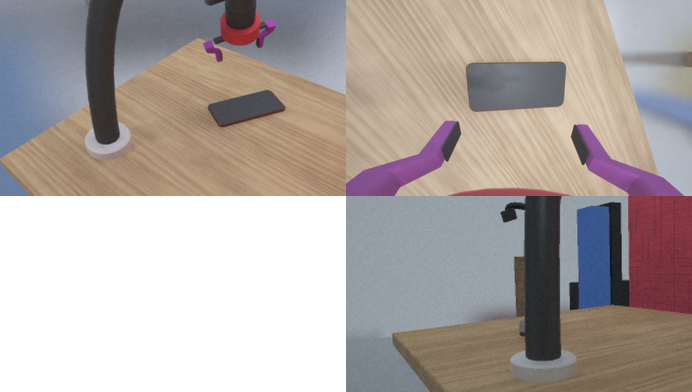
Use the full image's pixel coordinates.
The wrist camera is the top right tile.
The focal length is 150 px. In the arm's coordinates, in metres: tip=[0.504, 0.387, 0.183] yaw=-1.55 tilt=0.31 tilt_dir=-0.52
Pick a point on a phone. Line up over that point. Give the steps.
Phone: at (515, 85)
Where the gripper would land: (502, 87)
Error right in the image ~ 0.020 m
Error up in the image ~ 0.003 m
Image right, in the arm's axes = (cos(yaw), sin(yaw)) = (cos(-1.55), sin(-1.55)) = (0.021, -1.000)
Image up, in the arm's axes = (-sin(yaw), cos(yaw)) = (1.000, 0.021)
Move = error right * image right + error up * image up = 0.020 * (0.021, -1.000) + 0.003 * (1.000, 0.021) = (0.003, -0.020) m
Target = tip + move = (0.504, 0.387) + (0.003, -0.020) = (0.507, 0.367) m
Length of the move = sqrt(0.003**2 + (-0.020)**2) = 0.02022 m
Lined up before the move (within 0.02 m)? 0.02022 >= 0.02, so no
